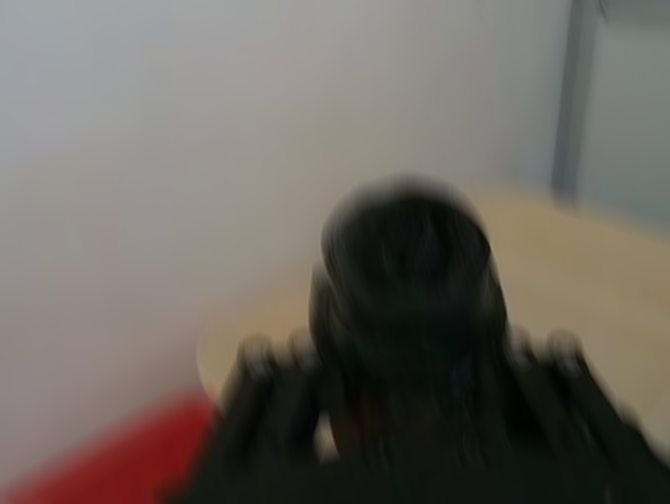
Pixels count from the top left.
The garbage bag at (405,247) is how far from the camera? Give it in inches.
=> roughly 6.0 inches
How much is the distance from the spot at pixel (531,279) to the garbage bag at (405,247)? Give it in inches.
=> roughly 21.0 inches
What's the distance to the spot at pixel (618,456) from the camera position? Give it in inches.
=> roughly 4.5 inches
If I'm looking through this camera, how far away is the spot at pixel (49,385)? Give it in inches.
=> roughly 16.5 inches
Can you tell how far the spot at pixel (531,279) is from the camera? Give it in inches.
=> roughly 25.7 inches
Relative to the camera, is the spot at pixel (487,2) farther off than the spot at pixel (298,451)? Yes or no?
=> yes
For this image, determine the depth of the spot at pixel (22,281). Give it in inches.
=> roughly 15.3 inches
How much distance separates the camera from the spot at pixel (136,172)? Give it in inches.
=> roughly 16.6 inches
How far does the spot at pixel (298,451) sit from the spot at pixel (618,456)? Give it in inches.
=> roughly 2.4 inches
